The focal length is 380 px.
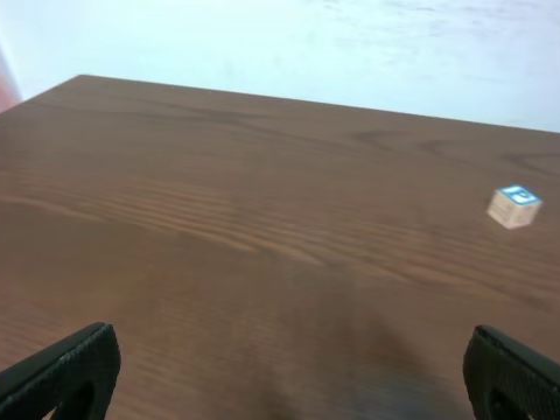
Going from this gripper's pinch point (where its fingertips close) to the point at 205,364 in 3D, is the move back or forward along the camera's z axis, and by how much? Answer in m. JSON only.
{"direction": "forward", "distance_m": 0.162}

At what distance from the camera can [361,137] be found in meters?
0.520

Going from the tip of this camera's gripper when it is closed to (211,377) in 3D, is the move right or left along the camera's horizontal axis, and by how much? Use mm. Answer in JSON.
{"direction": "left", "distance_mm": 46}

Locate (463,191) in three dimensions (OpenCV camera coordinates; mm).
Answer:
(206, -20, 418)

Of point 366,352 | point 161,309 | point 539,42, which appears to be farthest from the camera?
point 539,42

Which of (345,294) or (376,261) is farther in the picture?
(376,261)

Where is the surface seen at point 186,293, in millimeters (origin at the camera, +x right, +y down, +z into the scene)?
(-75, 67, 305)

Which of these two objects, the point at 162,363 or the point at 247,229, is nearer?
the point at 162,363

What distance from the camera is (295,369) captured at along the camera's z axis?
10.04 inches

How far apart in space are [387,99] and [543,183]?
267mm

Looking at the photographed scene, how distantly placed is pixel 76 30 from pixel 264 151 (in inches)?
19.14

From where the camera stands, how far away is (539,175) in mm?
447

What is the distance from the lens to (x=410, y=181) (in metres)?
0.434

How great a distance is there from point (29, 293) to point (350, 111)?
473 mm

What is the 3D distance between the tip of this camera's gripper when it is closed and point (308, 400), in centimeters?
16.8

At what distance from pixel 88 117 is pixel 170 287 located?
1.235ft

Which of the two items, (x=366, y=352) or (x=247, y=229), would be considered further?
(x=247, y=229)

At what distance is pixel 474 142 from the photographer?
20.07 inches

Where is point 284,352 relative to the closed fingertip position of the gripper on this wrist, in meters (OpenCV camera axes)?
(0.002, 0.066, 0.169)

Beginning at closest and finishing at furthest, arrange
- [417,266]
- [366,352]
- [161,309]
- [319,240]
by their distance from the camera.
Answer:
[366,352], [161,309], [417,266], [319,240]

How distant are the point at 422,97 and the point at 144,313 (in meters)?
0.516

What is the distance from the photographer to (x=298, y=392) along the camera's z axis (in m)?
0.242

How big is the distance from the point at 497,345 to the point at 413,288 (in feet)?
0.788

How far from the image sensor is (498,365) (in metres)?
0.080

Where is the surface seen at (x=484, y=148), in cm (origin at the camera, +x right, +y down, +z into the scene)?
(27.2, -8.1, 49.5)

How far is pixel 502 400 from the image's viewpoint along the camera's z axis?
80 mm

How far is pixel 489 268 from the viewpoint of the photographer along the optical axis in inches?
12.87
